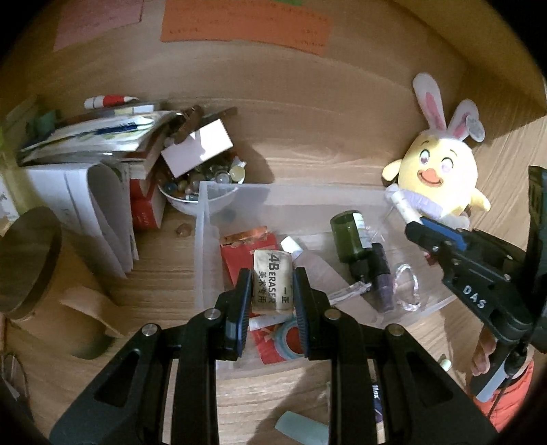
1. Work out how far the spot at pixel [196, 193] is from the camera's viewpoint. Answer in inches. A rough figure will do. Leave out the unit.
8
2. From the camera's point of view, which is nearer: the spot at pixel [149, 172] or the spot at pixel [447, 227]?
spot at pixel [447, 227]
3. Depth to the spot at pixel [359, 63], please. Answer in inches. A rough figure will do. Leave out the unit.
9
